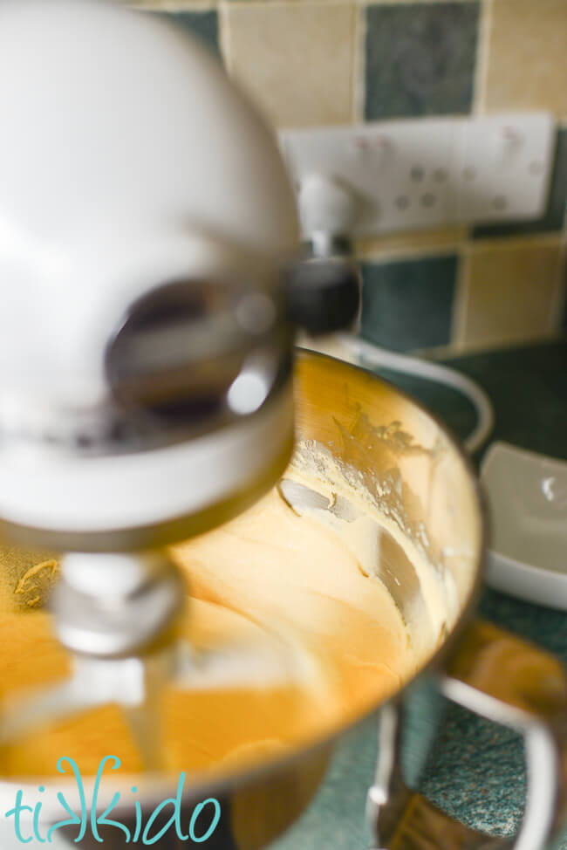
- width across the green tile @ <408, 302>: 10.4 centimetres
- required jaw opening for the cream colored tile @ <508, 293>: 10.6 centimetres
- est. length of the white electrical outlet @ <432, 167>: 21.4 centimetres
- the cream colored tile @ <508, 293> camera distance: 105.0 centimetres
